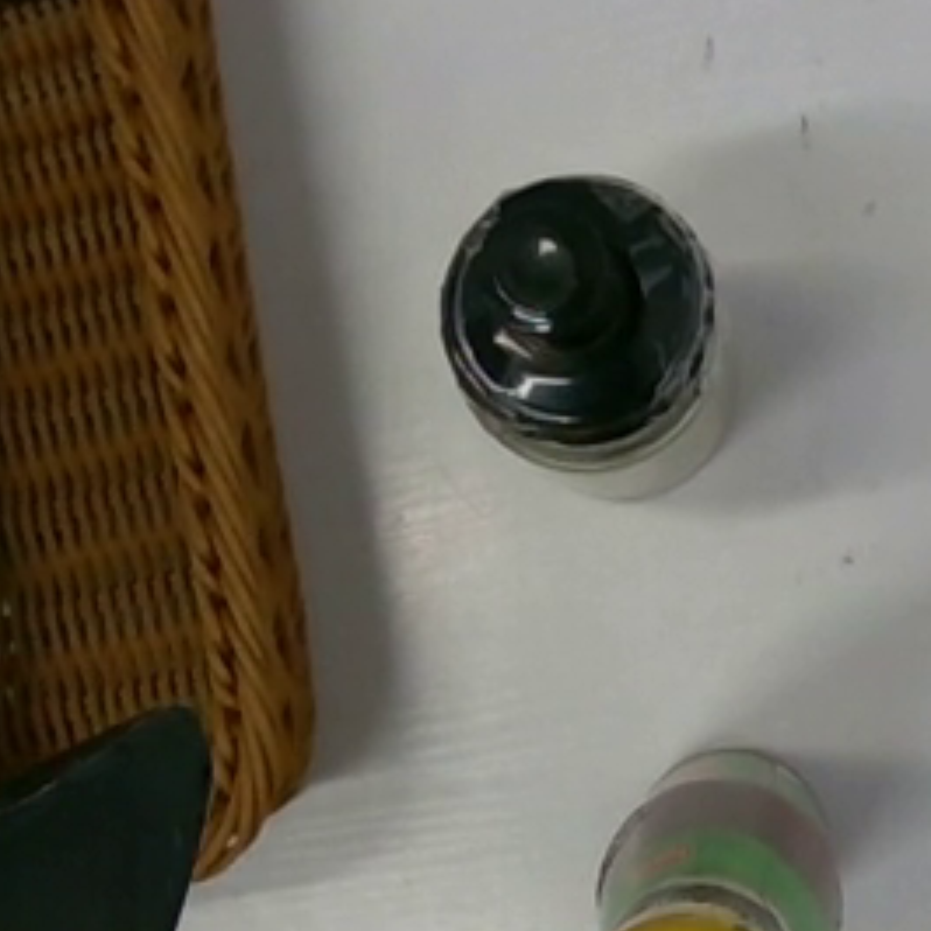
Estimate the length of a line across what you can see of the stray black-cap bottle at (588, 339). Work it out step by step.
Actual span ≈ 5.5 cm
Edge pixels: (450, 359), (713, 321)
Span in the image = √((713 - 450)² + (359 - 321)²) = 266 px
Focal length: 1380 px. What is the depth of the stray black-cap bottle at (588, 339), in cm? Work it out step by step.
Distance from the camera = focal length · actual span / span in the image = 1380 · 5.5 / 266 = 28.5 cm
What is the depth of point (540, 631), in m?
0.39
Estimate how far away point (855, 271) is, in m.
0.39
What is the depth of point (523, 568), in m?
0.39
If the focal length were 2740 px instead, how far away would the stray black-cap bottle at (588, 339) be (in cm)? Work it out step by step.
Distance from the camera = focal length · actual span / span in the image = 2740 · 5.5 / 266 = 56.7 cm
